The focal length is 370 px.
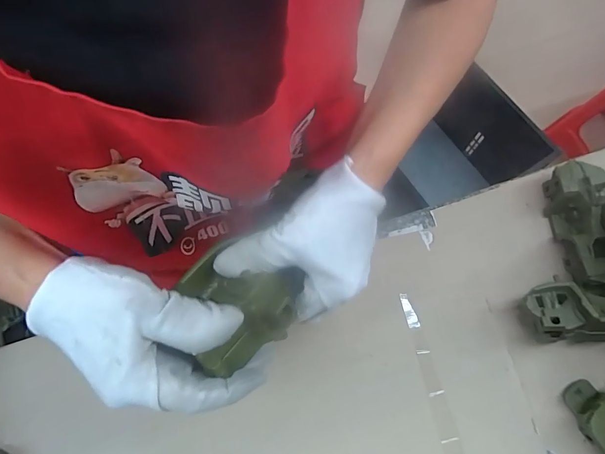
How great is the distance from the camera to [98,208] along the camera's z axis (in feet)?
0.751

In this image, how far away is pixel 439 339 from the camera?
481 millimetres

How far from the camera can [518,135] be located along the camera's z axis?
107.7cm

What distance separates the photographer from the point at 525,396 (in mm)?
456

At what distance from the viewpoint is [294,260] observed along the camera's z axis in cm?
24.1

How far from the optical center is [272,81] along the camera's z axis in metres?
0.167

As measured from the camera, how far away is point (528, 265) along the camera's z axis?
0.502 meters

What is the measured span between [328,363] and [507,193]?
358 mm

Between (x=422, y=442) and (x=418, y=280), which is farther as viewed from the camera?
(x=418, y=280)

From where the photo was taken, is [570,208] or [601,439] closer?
[601,439]

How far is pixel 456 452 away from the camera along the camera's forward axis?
1.434 ft

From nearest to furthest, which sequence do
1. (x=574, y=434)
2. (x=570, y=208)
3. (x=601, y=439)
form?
(x=601, y=439) < (x=574, y=434) < (x=570, y=208)

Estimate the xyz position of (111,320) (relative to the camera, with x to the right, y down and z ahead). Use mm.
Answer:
(-99, 49, 202)

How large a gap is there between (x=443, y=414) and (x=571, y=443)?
0.508ft

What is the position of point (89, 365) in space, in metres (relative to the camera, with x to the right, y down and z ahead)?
(-0.112, 0.073, 0.203)

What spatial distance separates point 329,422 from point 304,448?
0.132 ft

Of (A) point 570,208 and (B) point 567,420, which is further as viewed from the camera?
(A) point 570,208

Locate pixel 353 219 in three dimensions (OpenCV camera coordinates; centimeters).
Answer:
(3.5, -0.5, 24.7)

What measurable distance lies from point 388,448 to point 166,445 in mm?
265

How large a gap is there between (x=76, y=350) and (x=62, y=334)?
11 millimetres

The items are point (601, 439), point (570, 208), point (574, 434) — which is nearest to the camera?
point (601, 439)

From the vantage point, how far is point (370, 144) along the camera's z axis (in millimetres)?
260

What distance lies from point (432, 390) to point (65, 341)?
1.349 ft
